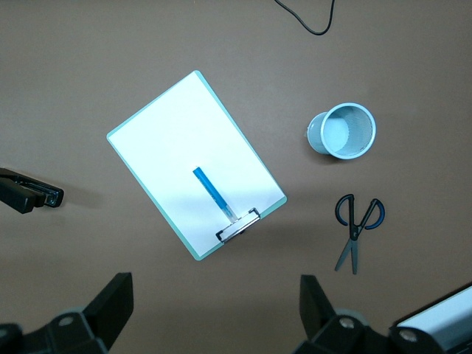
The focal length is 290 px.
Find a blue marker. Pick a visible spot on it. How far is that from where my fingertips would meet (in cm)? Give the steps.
Where the fingertips would meet: pixel (218, 282), depth ≈ 16.4 cm
Blue marker: pixel (217, 197), depth ≈ 55.0 cm
Ahead = object depth - fingertip depth = 55.0 - 16.4 = 38.6 cm
Right of the fingertips ≈ -2.9 cm
Down from the fingertips ≈ -2.3 cm
Total distance = √(ahead² + right² + down²) = √(38.6² + (-2.9)² + (-2.3)²) = 38.8 cm
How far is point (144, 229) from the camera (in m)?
0.57
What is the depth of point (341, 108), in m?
0.47
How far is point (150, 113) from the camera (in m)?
0.55
